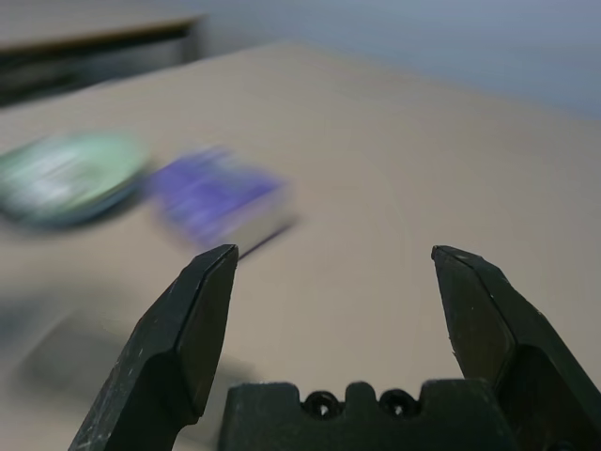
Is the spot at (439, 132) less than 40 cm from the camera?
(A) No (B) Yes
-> A
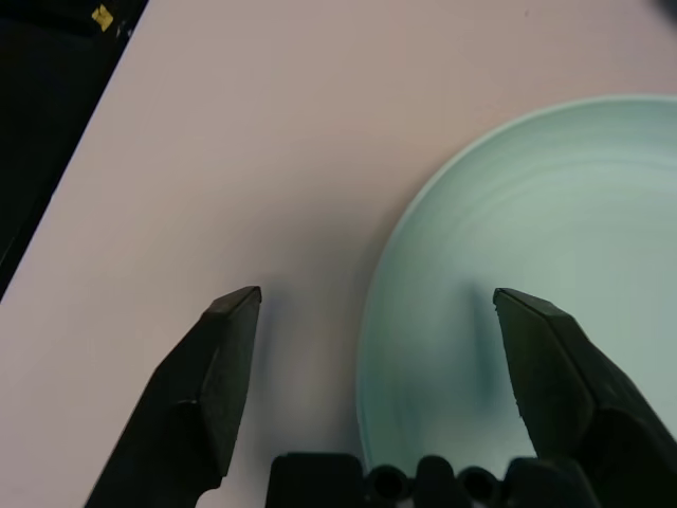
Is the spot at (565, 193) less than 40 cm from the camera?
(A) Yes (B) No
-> A
